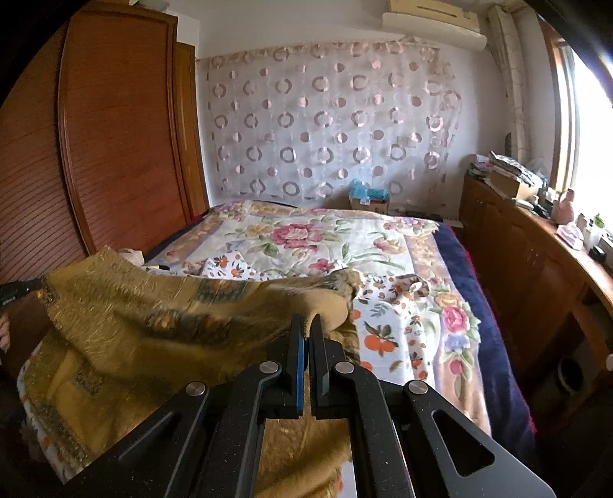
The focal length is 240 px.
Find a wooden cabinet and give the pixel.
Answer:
(536, 261)

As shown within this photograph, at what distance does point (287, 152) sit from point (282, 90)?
54.9 cm

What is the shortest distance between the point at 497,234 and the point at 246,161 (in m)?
2.062

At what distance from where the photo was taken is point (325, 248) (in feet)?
3.513

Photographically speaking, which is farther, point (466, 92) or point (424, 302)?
point (466, 92)

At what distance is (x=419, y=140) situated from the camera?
155.9 cm

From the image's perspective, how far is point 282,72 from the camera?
1.454 meters

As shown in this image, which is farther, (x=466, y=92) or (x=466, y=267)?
(x=466, y=92)

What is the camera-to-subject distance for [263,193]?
82.36 inches

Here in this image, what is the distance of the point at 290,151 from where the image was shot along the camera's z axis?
6.026ft

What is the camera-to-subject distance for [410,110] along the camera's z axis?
4.735ft

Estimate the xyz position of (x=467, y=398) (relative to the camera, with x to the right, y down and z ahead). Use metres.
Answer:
(0.395, 0.334, 0.413)

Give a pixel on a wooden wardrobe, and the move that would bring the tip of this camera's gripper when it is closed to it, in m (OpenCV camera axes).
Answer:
(114, 153), offset (-0.797, -0.491, 0.544)

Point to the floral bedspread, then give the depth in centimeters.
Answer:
(306, 237), 115.4 centimeters

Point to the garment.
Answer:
[153, 307]

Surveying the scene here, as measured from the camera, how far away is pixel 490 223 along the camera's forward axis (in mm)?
1277

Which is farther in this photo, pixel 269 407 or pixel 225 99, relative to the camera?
pixel 225 99

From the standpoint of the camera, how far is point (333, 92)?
4.918 ft

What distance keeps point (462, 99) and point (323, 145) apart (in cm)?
127.3

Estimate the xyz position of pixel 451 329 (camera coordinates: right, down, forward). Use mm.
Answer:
(444, 203, 613)

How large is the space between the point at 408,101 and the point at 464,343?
68.27 inches
